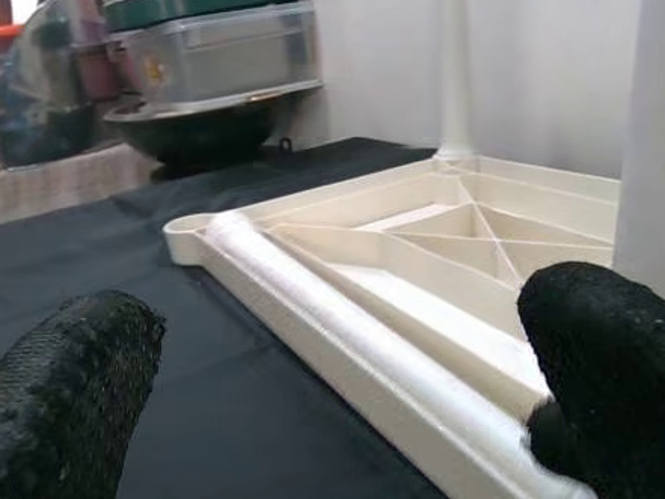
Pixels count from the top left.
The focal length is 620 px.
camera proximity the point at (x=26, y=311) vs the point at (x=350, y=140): the point at (x=26, y=311)
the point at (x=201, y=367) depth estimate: 40.5cm
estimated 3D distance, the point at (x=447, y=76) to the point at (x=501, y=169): 15.2cm
